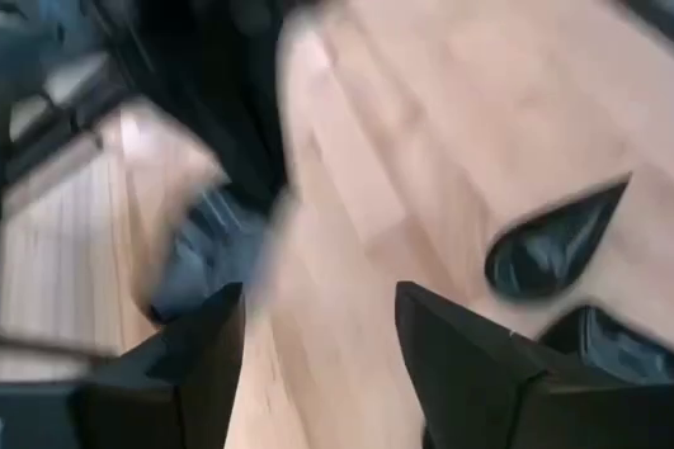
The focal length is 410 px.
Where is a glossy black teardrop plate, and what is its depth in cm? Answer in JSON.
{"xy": [541, 254], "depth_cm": 25.1}
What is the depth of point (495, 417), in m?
0.064
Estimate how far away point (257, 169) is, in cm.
17.3
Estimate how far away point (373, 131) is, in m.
0.357
